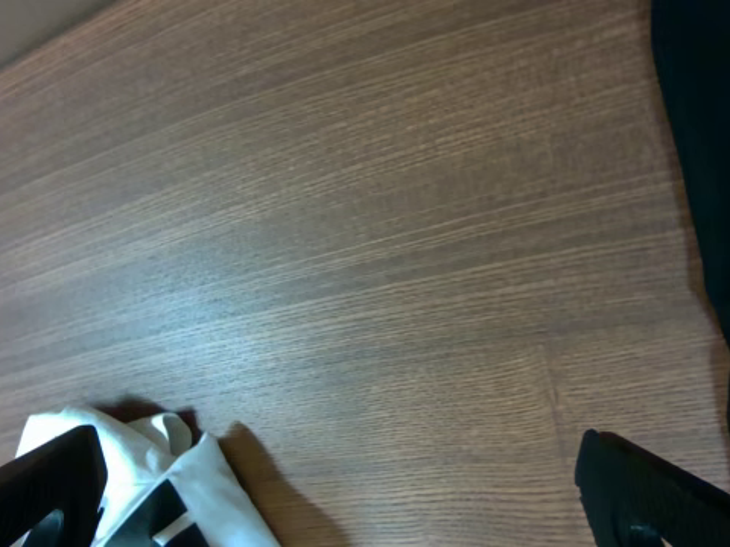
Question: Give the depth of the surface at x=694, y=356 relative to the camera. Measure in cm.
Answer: 22.6

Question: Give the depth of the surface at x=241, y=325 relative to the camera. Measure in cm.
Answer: 29.9

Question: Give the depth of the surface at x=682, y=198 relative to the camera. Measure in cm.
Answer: 22.9

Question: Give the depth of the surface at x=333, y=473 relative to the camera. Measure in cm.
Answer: 27.8

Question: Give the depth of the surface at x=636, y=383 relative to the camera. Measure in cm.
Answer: 23.3

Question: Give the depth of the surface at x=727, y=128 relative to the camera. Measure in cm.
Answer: 22.0

